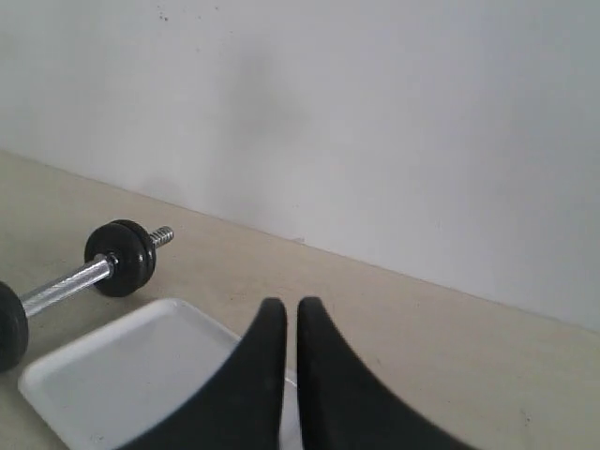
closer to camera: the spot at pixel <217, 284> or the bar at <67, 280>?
Looks like the bar at <67, 280>.
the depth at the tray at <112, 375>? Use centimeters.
That's 46.6 centimeters.
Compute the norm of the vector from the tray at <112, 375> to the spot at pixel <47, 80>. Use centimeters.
Around 64.0 centimeters, point to point.
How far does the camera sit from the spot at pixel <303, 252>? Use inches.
Around 29.6 inches.
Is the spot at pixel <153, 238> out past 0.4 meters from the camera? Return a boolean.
true
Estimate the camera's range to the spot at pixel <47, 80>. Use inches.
It's 34.4 inches away.
